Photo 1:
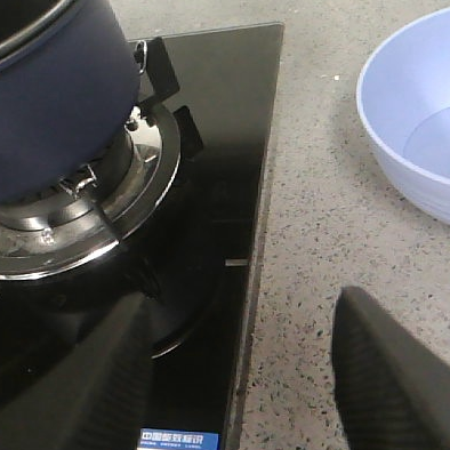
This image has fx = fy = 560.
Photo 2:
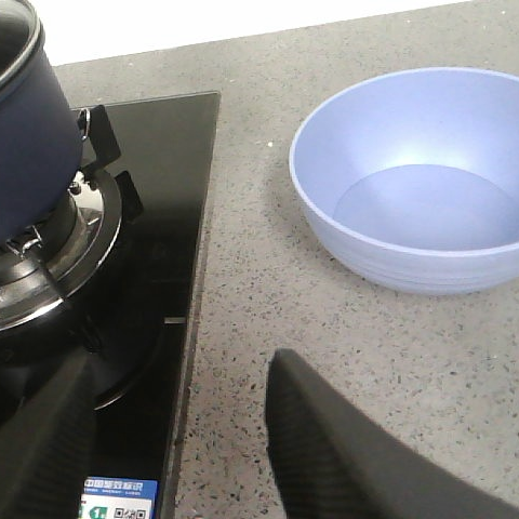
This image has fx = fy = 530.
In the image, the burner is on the left.
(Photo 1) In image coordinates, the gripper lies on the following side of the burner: right.
